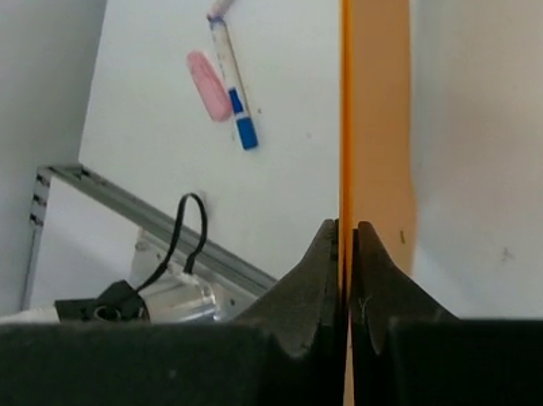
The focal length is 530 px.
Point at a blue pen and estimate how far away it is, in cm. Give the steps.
Position in the image: (218, 26)
Opposite edges: (215, 17), (251, 149)
Size in the image = sqrt((251 - 215)^2 + (149 - 17)^2) = 137 px
True size: about 14.4 cm
Depth = focal length * true size / size in the image = 530 * 14.4 / 137 = 55.7 cm
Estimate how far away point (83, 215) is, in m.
0.68
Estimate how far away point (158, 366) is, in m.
0.03
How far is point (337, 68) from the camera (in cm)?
48.4
